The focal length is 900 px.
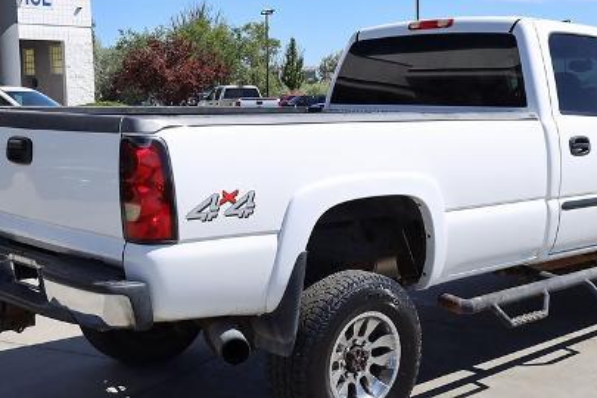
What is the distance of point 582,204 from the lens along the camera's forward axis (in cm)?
521

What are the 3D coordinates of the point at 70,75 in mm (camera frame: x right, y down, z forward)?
(-9256, -4991, 37525)

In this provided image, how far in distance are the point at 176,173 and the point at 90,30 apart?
36.0 m

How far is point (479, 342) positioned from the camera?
602cm

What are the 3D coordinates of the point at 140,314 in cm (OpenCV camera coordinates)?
(-61, 45, 353)

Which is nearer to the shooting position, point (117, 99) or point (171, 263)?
point (171, 263)

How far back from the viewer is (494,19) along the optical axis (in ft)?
17.6

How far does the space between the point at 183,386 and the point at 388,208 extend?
5.42ft

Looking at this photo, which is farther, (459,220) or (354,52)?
(354,52)

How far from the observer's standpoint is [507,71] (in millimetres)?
5306

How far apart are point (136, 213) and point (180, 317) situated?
0.46 metres

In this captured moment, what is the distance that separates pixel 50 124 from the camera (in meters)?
3.95

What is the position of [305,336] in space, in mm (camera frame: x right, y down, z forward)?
(33, 611, 3999)

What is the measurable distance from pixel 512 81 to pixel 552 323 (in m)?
2.08

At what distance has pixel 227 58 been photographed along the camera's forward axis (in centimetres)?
5472

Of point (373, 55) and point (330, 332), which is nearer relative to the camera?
point (330, 332)

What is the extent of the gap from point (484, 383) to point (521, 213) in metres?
1.05

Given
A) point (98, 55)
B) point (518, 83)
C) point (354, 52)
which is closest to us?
point (518, 83)

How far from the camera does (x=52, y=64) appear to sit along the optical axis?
37.9 meters

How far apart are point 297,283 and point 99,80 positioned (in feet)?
179

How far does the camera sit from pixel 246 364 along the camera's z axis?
5600 mm

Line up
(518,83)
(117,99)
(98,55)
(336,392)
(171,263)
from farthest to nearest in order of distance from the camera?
(98,55), (117,99), (518,83), (336,392), (171,263)

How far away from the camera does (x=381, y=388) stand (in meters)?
4.36
